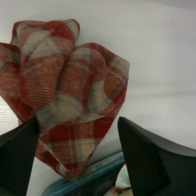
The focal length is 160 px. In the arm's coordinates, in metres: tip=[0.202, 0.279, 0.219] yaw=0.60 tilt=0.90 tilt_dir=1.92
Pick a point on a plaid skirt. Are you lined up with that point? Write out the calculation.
Plaid skirt: pixel (66, 94)
Where the gripper would land if lowered straight down: (51, 108)
Error right in the picture ~ -0.009 m (measured parallel to the ground, though from here the point appears right of the landing spot)
Error up in the picture ~ 0.026 m
Picture right, in the arm's axes = (cos(yaw), sin(yaw)) = (cos(0.60), sin(0.60)) = (0.825, 0.565)
Picture up, in the arm's axes = (-sin(yaw), cos(yaw)) = (-0.565, 0.825)
Move = error right * picture right + error up * picture up = -0.009 * (0.825, 0.565) + 0.026 * (-0.565, 0.825) = (-0.022, 0.016) m
Target = tip + move = (0.202, 0.279) + (-0.022, 0.016) = (0.180, 0.295) m
Distance to move = sqrt((-0.022)**2 + 0.016**2) = 0.027 m
Lined up (within 0.02 m)? 0.027 >= 0.02, so no
